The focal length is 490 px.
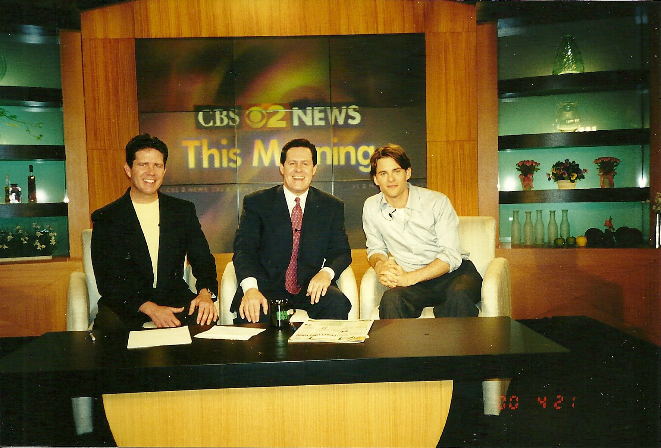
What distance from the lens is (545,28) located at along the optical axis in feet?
12.7

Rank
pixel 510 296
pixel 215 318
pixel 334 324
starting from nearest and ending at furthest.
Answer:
pixel 334 324, pixel 215 318, pixel 510 296

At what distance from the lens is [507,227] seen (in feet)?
12.7

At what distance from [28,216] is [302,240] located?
2296 mm

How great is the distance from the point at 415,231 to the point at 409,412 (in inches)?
45.6

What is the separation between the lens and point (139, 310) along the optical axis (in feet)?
7.64

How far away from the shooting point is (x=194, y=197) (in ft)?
12.4

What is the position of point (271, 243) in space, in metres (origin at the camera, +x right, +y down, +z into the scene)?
(-0.31, 0.10, 2.56)

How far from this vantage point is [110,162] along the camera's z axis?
362cm

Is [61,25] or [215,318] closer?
[215,318]

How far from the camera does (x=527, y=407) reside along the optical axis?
7.73 feet

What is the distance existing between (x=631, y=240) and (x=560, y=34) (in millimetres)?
1687

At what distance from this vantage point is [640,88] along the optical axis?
3.67 m

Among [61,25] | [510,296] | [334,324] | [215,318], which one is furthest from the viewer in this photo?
[61,25]

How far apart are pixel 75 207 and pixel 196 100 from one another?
120 centimetres

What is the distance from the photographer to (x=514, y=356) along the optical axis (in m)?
1.45

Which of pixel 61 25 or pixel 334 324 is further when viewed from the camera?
pixel 61 25

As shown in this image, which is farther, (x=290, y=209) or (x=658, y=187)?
(x=658, y=187)

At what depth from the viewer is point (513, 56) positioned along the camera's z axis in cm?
396

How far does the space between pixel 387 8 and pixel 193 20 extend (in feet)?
4.69

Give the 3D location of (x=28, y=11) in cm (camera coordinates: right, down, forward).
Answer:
(-220, -155, 354)

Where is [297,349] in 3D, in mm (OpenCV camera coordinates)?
(-103, 395, 1539)

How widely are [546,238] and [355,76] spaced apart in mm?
1950
